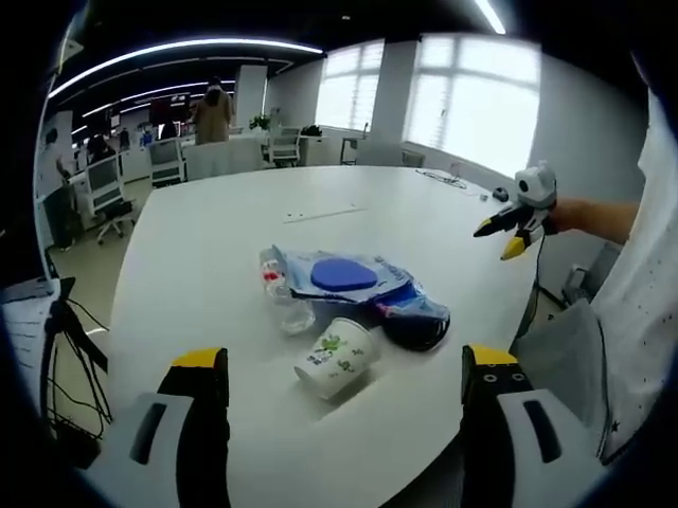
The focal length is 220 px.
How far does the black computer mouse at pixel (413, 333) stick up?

1.3 inches.

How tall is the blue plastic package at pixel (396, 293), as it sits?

3.1 inches.

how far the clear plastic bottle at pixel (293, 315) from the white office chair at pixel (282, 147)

132.6 inches.

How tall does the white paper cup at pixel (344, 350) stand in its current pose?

2.5 inches.

